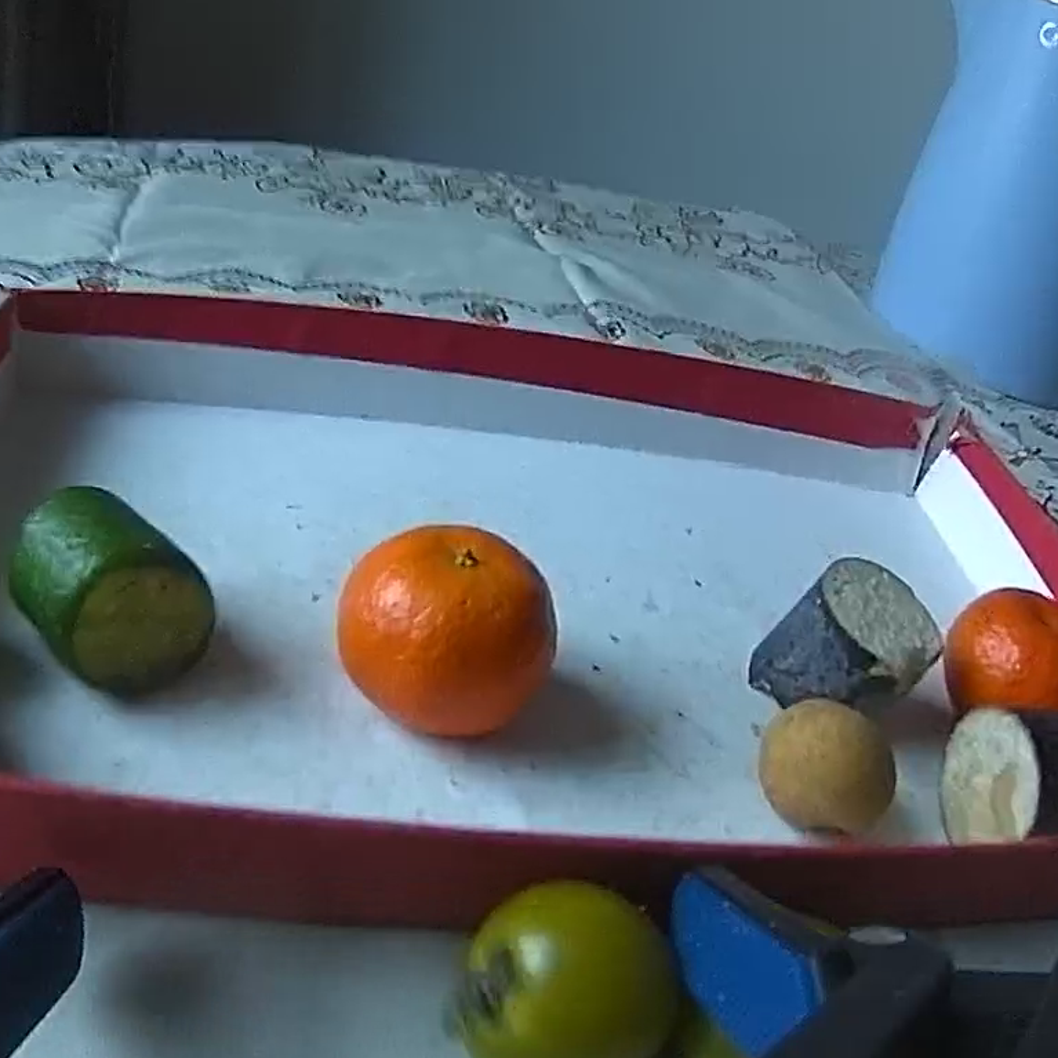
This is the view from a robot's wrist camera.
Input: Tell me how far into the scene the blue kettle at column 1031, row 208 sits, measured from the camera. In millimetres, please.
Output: approx. 428 mm
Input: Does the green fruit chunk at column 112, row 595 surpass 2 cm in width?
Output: yes
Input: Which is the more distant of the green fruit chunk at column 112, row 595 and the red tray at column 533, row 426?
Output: the red tray
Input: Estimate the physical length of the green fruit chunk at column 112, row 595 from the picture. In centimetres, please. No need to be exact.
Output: approx. 5 cm
